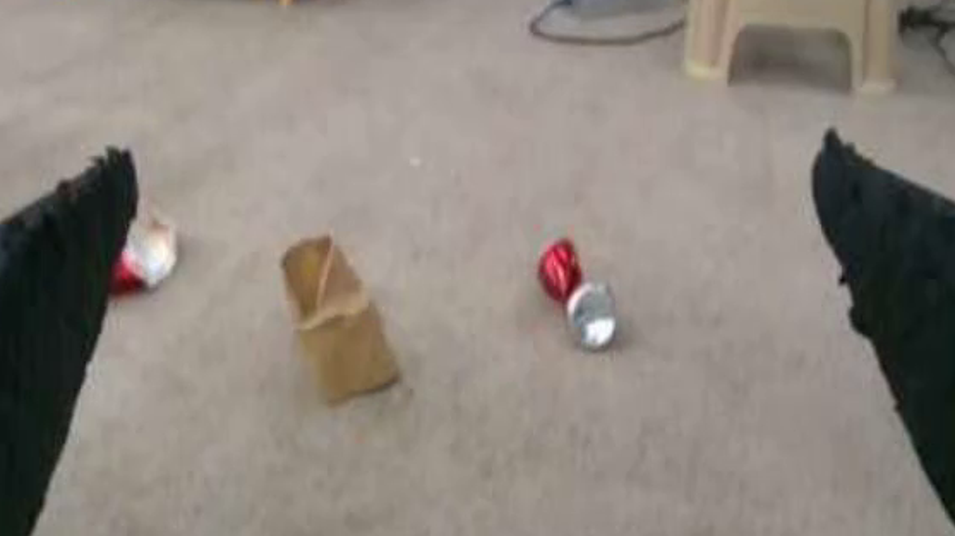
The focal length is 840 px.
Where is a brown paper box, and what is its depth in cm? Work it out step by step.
Position in the image: (338, 322)
Edge pixels: (298, 332), (371, 303)
Span in pixels = √((371 − 298)² + (332 − 303)²) = 79 px
Real span ≈ 7.7 cm
Depth = focal length × real span ÷ span in pixels = 840 × 7.7 ÷ 79 = 81.9 cm
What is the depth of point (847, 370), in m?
0.885
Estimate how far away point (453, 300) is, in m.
1.019
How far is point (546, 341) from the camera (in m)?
0.948
